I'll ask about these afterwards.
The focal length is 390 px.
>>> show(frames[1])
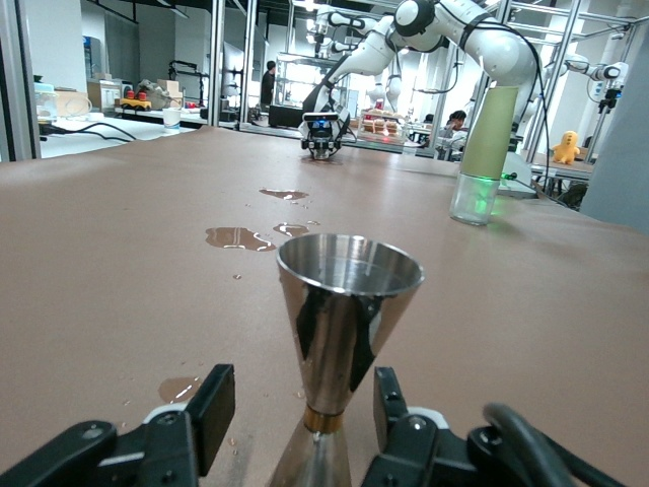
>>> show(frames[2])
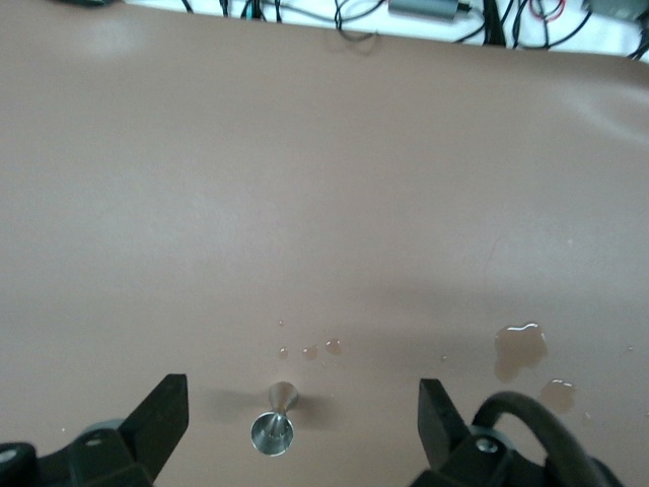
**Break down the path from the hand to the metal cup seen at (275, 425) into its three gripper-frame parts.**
5.1 cm left; 17.0 cm down; 27.8 cm forward.

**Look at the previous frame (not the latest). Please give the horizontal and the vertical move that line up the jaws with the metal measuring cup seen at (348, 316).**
1.6 cm right; 4.7 cm up.

